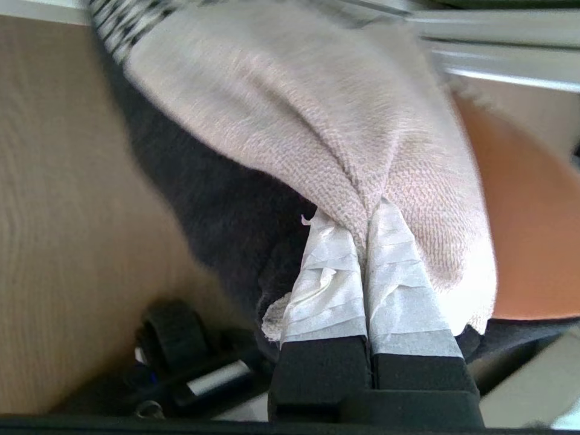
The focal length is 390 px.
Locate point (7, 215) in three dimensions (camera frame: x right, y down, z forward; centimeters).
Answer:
(-31.0, -0.2, 45.4)

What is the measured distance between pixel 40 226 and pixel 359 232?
48.0 cm

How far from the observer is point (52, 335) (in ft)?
1.708

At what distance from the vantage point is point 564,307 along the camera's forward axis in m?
0.213

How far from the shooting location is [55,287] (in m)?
0.505

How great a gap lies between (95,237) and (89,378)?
210mm

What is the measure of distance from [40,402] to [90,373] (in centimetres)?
6.3

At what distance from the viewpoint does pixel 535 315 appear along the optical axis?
20.8cm

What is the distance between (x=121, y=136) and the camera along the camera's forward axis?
50.6cm

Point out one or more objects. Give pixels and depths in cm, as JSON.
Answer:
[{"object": "wardrobe track", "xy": [563, 66], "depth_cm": 42.6}]

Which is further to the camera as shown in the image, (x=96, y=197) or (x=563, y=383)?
(x=563, y=383)

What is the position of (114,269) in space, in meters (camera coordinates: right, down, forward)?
(-0.233, 0.069, 0.543)

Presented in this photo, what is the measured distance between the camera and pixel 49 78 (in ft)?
1.453

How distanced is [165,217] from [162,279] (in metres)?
0.095

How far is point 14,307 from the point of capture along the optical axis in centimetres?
48.5

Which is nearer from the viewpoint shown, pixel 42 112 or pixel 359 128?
pixel 359 128

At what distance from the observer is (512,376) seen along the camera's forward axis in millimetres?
1632
